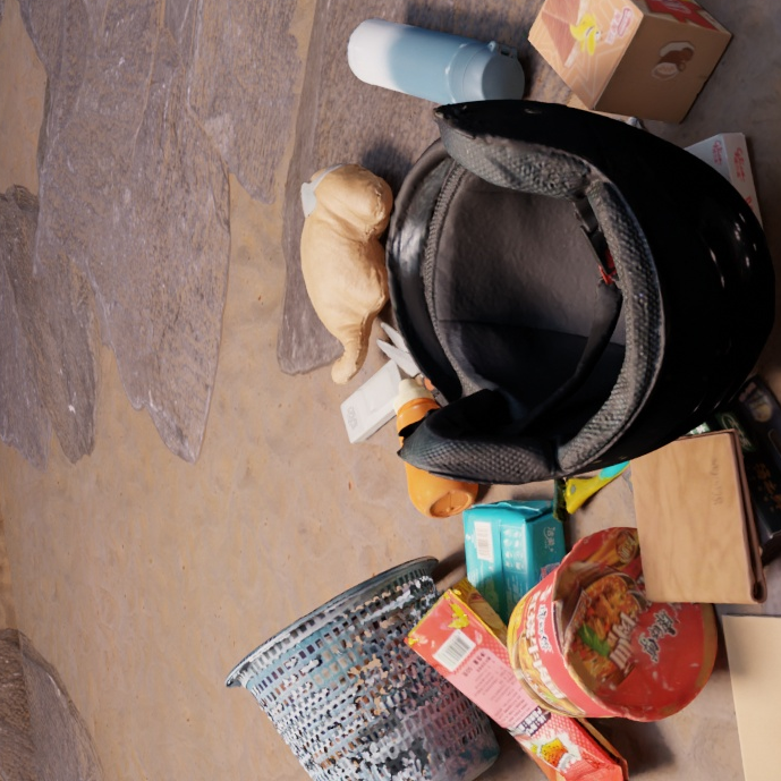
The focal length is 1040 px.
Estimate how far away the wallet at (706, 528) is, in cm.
71.1
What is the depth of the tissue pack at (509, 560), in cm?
91.3
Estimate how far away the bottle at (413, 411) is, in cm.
100.6
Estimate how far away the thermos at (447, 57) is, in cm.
96.0
